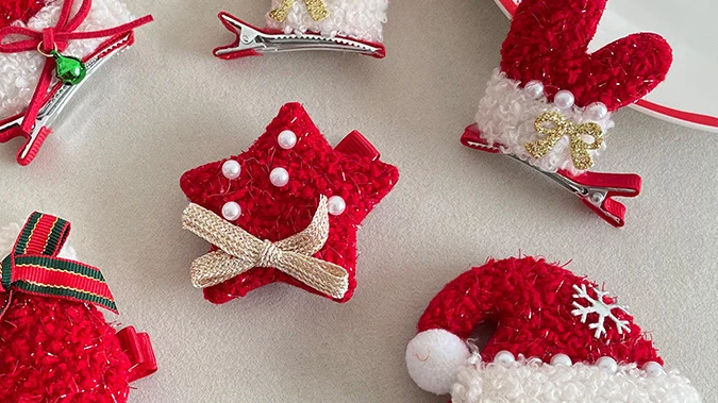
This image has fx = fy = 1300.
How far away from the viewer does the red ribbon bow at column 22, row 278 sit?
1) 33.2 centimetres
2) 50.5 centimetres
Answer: 1)
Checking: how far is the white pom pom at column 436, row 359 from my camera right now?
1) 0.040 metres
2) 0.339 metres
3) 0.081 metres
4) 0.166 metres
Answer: 2)
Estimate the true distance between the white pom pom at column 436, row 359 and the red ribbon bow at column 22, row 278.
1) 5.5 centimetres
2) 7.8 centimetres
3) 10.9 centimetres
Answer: 3)
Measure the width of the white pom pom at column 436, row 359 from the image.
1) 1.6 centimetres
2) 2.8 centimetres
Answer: 1)
